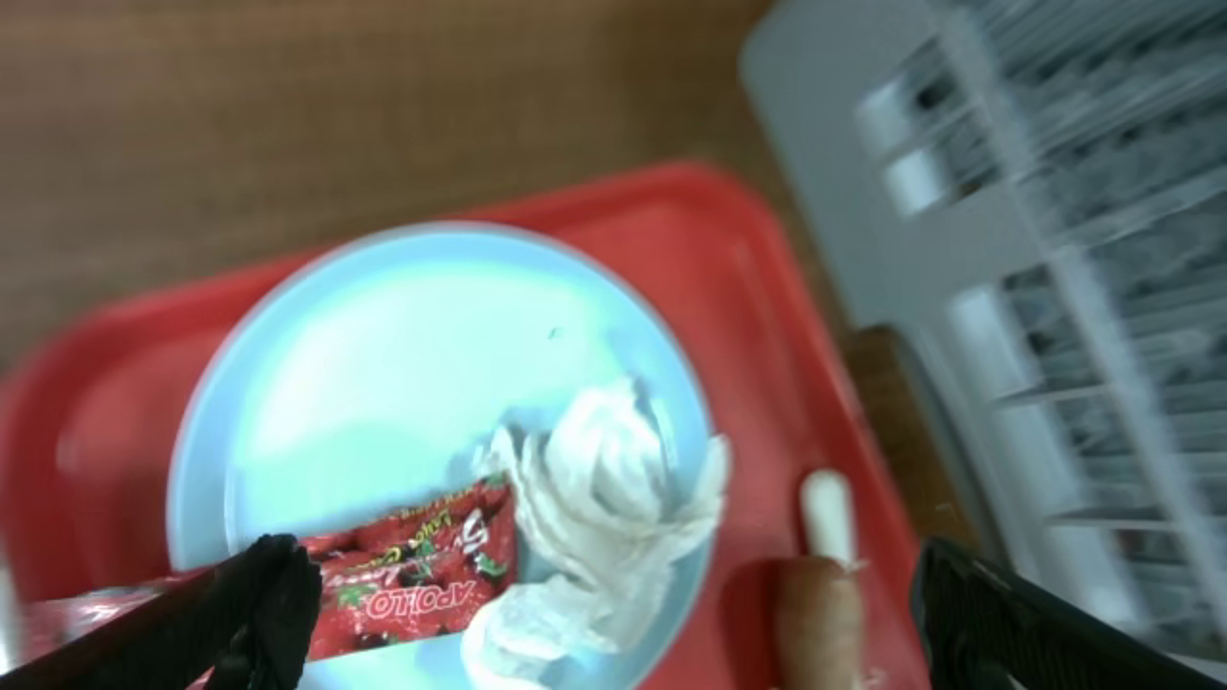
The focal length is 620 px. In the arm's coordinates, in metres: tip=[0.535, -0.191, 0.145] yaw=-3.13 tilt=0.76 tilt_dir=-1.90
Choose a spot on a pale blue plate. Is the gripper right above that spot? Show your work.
Pale blue plate: at (441, 332)
Where the gripper would land: (500, 532)
Gap right in the image: about -0.023 m
Gap up in the image: about 0.073 m
Image right, in the arm's axes = (cos(yaw), sin(yaw)) = (cos(-3.13), sin(-3.13)) = (-1.000, -0.012)
Image up, in the arm's axes = (-sin(yaw), cos(yaw)) = (0.012, -1.000)
Move = gap right * image right + gap up * image up = -0.023 * (-1.000, -0.012) + 0.073 * (0.012, -1.000) = (0.024, -0.073) m
Goal = tip + move = (0.535, -0.191) + (0.024, -0.073) = (0.559, -0.264) m
Length of the move = sqrt(0.024^2 + (-0.073)^2) = 0.077 m
Lined up (within 0.02 m)? 0.077 >= 0.02, so no
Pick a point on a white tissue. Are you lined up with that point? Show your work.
White tissue: at (602, 526)
Where the gripper would land: (500, 532)
Gap right in the image: about 0.041 m
Gap up in the image: about 0.002 m
Image right, in the arm's axes = (cos(yaw), sin(yaw)) = (cos(-3.13), sin(-3.13)) = (-1.000, -0.012)
Image up, in the arm's axes = (-sin(yaw), cos(yaw)) = (0.012, -1.000)
Move = gap right * image right + gap up * image up = 0.041 * (-1.000, -0.012) + 0.002 * (0.012, -1.000) = (-0.041, -0.002) m
Goal = tip + move = (0.535, -0.191) + (-0.041, -0.002) = (0.494, -0.193) m
Length of the move = sqrt((-0.041)^2 + (-0.002)^2) = 0.041 m
Lined up (within 0.02 m)? 0.041 >= 0.02, so no
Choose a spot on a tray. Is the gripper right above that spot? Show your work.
Tray: at (671, 223)
Where the gripper would land: (500, 532)
Gap right in the image: about 0.074 m
Gap up in the image: about 0.134 m
Image right, in the arm's axes = (cos(yaw), sin(yaw)) = (cos(-3.13), sin(-3.13)) = (-1.000, -0.012)
Image up, in the arm's axes = (-sin(yaw), cos(yaw)) = (0.012, -1.000)
Move = gap right * image right + gap up * image up = 0.074 * (-1.000, -0.012) + 0.134 * (0.012, -1.000) = (-0.072, -0.135) m
Goal = tip + move = (0.535, -0.191) + (-0.072, -0.135) = (0.463, -0.326) m
Length of the move = sqrt((-0.072)^2 + (-0.135)^2) = 0.153 m
Lined up (within 0.02 m)? 0.153 >= 0.02, so no
